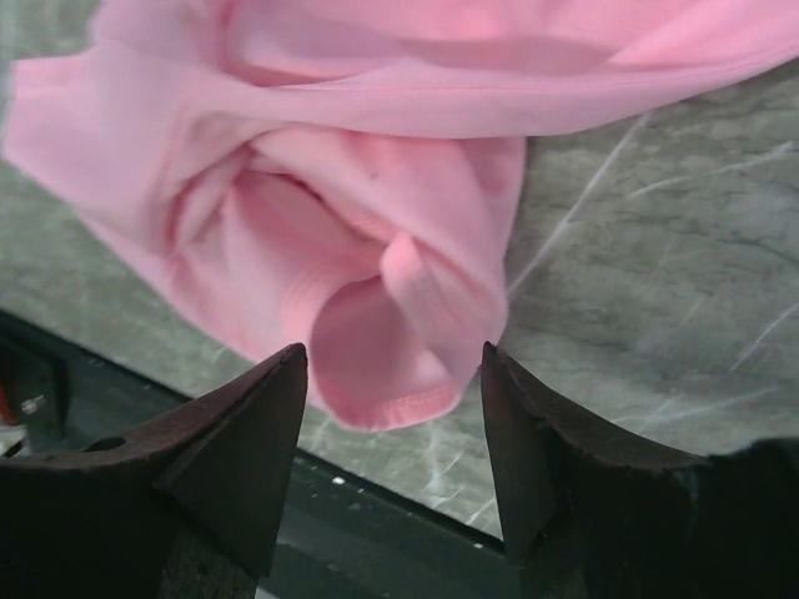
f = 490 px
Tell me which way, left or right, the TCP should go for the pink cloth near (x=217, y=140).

Left.

